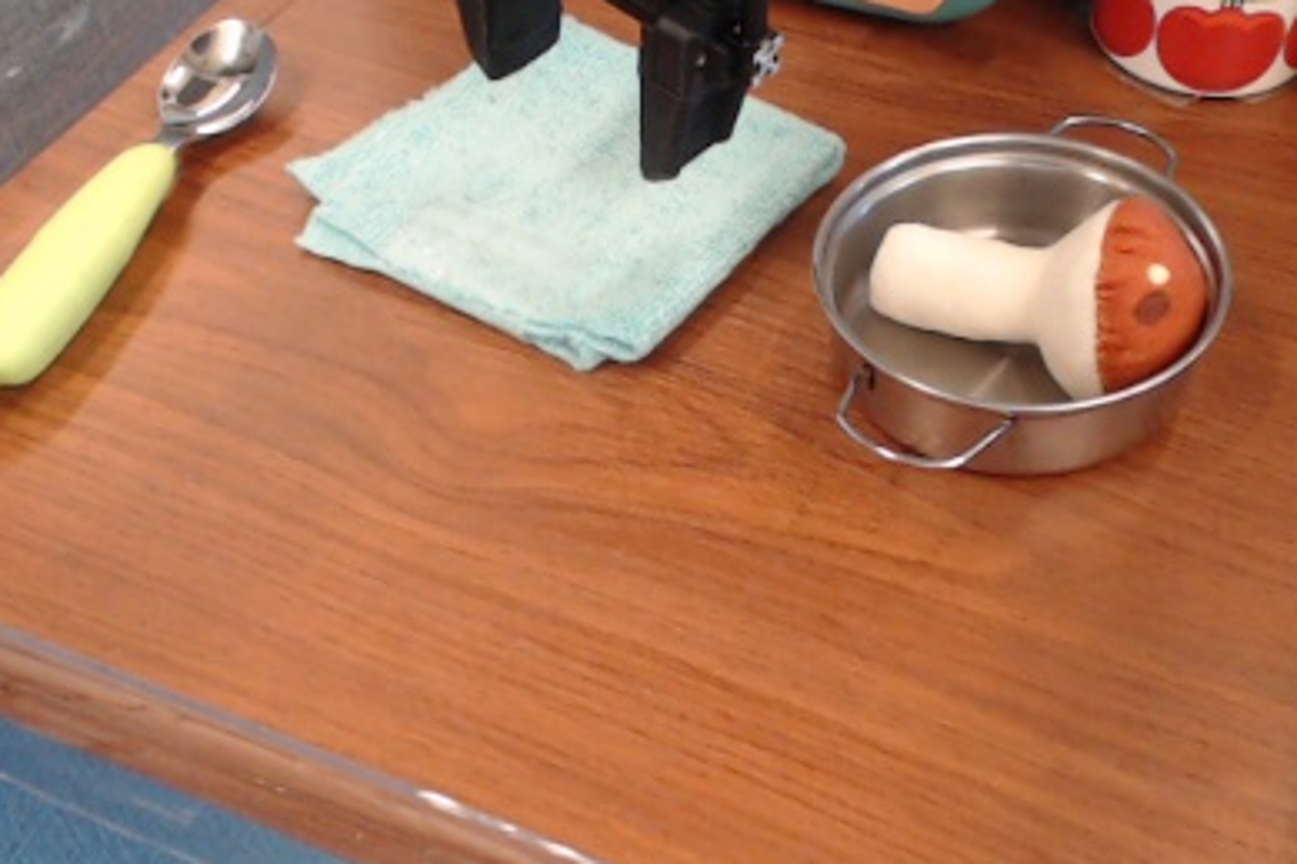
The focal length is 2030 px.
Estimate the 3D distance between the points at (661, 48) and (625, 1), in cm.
2.2
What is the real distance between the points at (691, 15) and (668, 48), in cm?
0.9
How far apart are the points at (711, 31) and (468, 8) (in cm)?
7.8
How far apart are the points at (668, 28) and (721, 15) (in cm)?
1.2
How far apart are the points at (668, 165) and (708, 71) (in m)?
0.030
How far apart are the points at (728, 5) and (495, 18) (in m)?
0.077
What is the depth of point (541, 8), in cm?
51.4
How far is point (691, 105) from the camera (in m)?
0.465
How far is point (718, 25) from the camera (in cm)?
45.5
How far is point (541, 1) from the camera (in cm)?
51.2
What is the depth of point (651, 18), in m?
0.469
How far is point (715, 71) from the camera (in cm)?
46.4
